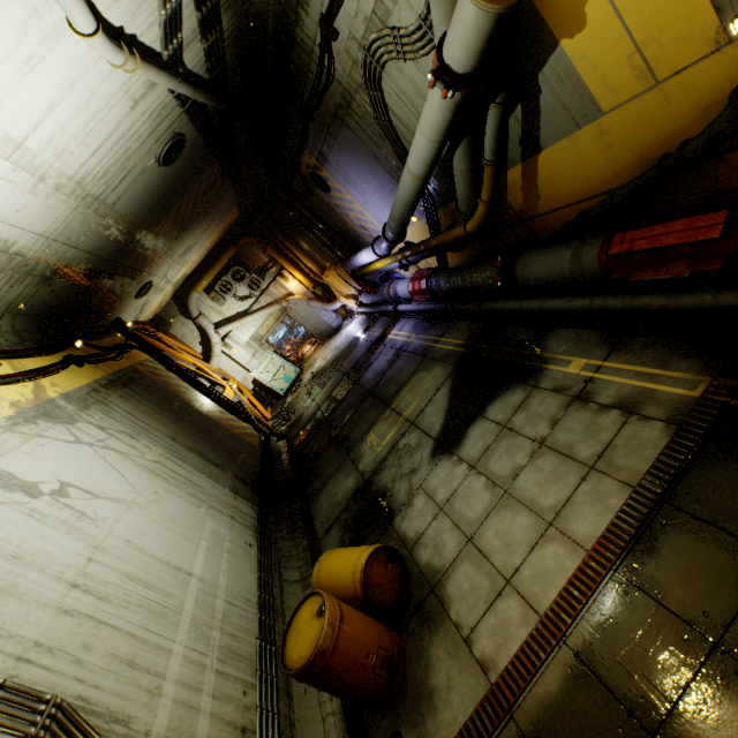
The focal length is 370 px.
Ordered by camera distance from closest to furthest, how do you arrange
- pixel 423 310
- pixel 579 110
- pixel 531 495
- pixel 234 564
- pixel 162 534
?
1. pixel 531 495
2. pixel 579 110
3. pixel 162 534
4. pixel 234 564
5. pixel 423 310

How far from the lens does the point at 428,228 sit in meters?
9.97

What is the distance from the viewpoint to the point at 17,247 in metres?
6.04

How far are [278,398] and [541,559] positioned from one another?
17259 mm

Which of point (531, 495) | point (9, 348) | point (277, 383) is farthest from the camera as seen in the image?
point (277, 383)

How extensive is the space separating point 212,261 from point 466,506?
17.0 meters

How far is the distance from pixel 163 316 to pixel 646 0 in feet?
62.9

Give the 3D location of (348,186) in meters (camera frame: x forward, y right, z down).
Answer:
(11.23, -0.61, -5.56)

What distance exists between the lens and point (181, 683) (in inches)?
150

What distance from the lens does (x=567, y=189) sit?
5996 millimetres

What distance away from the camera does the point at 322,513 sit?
312 inches

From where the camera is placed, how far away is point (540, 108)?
204 inches

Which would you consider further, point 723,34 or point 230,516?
point 230,516

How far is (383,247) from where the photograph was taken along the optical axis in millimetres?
9969

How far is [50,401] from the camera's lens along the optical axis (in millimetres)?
6391

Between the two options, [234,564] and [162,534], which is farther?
[234,564]

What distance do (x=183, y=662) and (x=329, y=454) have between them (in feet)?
19.2

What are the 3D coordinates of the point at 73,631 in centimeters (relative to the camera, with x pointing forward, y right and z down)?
(352, -282, 250)

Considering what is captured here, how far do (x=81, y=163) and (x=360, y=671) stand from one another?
8.12 metres

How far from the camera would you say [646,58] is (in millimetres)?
3930

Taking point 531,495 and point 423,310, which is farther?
point 423,310

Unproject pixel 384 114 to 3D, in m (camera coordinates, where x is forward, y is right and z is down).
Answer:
(7.31, 0.31, -5.04)

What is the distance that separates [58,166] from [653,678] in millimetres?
8975
